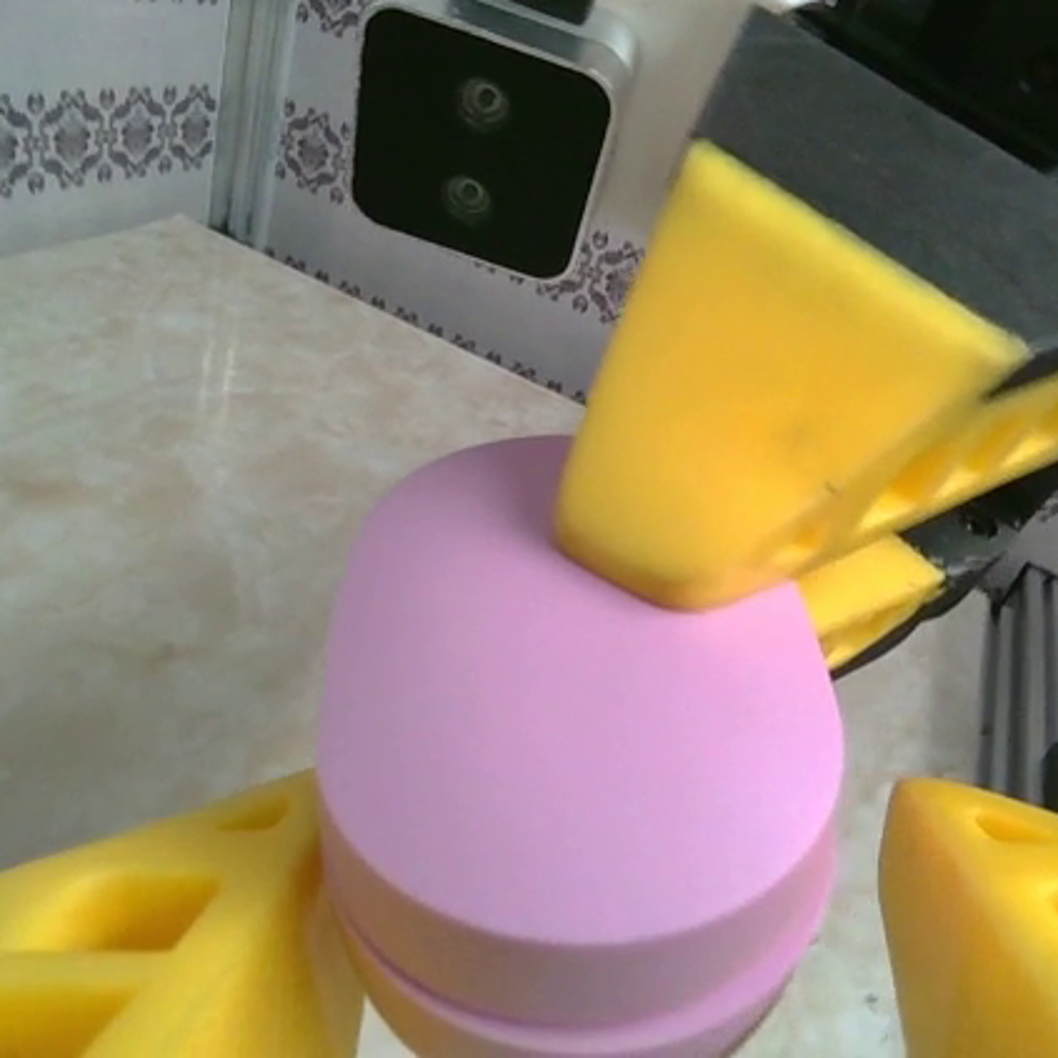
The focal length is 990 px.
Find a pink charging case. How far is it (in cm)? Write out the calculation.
Pixel: (581, 781)
Edges: (318, 747), (841, 747)
Size in the image = 841 - 318 = 523 px
Actual size ~ 3.9 cm
Distance = focal length * actual size / size in the image = 990 * 3.9 / 523 = 7.4 cm
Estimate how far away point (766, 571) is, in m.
0.087
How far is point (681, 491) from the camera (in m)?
0.083
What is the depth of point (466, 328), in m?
0.847
